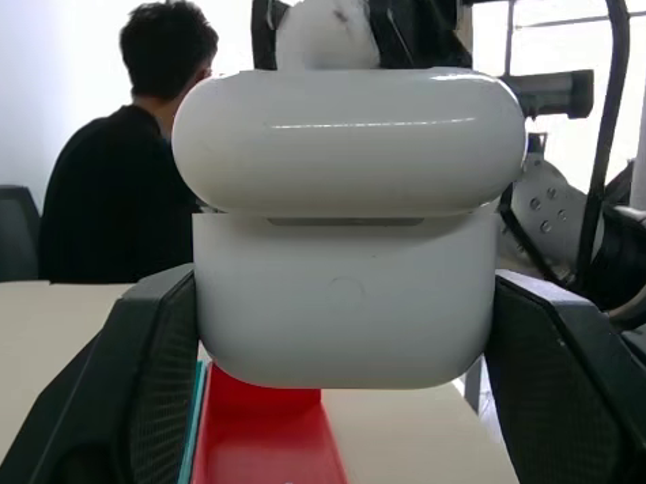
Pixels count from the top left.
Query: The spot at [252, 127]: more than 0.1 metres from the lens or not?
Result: No.
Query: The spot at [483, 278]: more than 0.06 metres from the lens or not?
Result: Yes.
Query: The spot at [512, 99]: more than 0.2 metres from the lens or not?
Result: No.
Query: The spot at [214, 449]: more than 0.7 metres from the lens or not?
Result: No.
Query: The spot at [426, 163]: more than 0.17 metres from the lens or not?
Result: No.
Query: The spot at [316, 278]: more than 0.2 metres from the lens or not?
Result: No.
